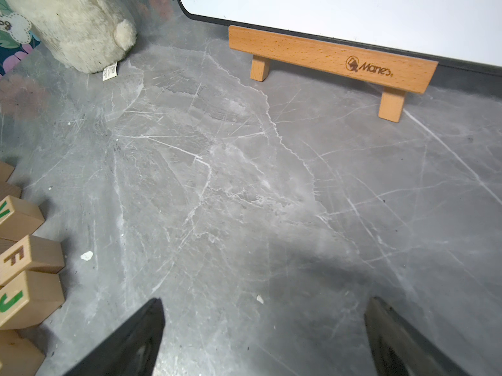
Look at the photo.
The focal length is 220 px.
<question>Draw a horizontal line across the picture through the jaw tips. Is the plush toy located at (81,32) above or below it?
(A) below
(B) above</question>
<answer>(B)</answer>
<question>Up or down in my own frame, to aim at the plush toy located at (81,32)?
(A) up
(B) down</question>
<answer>(A)</answer>
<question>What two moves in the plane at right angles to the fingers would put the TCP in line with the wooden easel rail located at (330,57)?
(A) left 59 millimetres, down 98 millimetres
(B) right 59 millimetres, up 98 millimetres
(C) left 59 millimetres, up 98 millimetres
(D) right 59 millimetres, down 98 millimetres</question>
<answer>(B)</answer>
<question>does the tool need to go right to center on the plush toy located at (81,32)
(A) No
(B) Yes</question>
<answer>(A)</answer>
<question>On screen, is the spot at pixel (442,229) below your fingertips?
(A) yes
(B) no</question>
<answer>(B)</answer>
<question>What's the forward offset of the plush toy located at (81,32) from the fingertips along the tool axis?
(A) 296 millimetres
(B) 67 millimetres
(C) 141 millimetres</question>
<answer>(A)</answer>
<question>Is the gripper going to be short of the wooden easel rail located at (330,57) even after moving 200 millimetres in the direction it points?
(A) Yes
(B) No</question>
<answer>(B)</answer>
